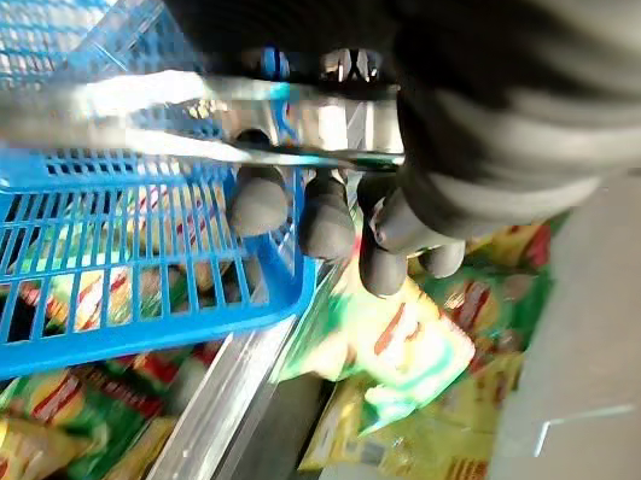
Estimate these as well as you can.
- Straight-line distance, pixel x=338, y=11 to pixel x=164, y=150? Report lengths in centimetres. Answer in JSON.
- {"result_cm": 6}
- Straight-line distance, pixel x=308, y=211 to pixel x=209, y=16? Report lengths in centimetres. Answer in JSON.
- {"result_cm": 6}
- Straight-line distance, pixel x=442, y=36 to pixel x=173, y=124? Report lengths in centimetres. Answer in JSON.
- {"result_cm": 10}
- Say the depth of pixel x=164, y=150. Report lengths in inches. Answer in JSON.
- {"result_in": 4}
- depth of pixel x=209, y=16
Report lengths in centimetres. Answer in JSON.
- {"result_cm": 8}
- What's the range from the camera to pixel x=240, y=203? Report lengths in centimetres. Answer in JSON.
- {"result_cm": 11}
